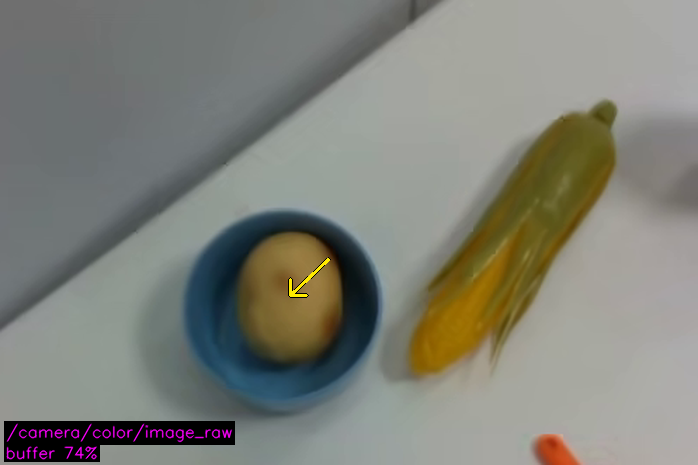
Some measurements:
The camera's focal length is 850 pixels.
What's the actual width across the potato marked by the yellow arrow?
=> approximately 5.8 cm
